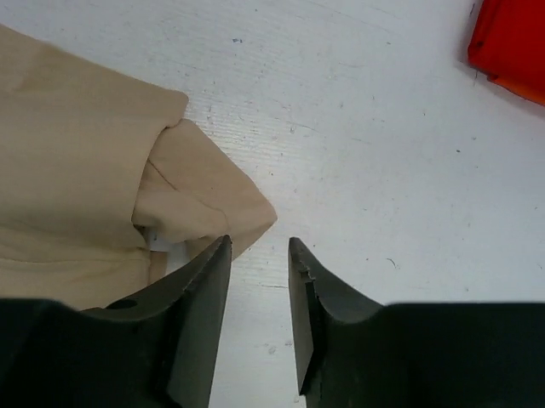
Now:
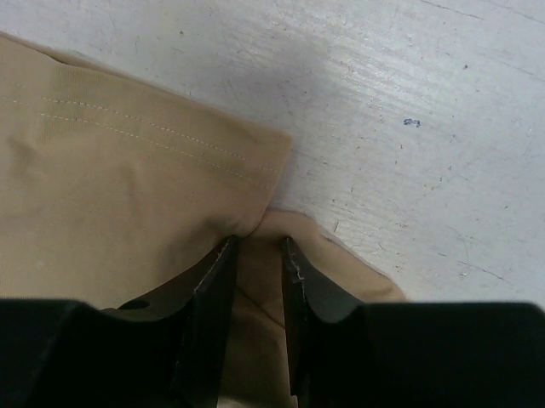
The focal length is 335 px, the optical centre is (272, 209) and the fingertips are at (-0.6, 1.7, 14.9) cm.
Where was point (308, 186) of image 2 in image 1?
[187, 83]
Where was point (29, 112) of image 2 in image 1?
[13, 74]
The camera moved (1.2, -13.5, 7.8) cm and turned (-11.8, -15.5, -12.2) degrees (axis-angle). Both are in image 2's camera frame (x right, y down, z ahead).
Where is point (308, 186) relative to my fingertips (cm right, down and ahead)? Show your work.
Same point in image 1: (187, 83)
Lens distortion: small
With the camera's turn undone = (187, 83) rotated by (11.8, 15.5, 12.2) degrees = (313, -7)
Parallax in y = -7 − 186 = -193 px
Pixels from centre = -7 − 209 = -216 px
Depth = (focal length × move down − pixels from centre × move ahead) ÷ parallax = (335 × (-13.5) − (-216) × 7.8) ÷ (-193) = (-4522.5 − (-1684.8)) ÷ (-193) = -2837.7 ÷ (-193) = 14.7 cm
Right of the camera = (x − centre x) × depth ÷ focal length = (308 − 272) × 14.7 ÷ 335 = 1.6 cm
Down from the camera = (y − centre y) × depth ÷ focal length = (186 − 209) × 14.7 ÷ 335 = -1.0 cm
Offset = (right, down, depth) − fingertips = (1.6, -1.0, 14.7) − (-0.6, 1.7, 14.9) = (2.2, -2.7, -0.2) cm
Would the fingertips close on that exact spot? no
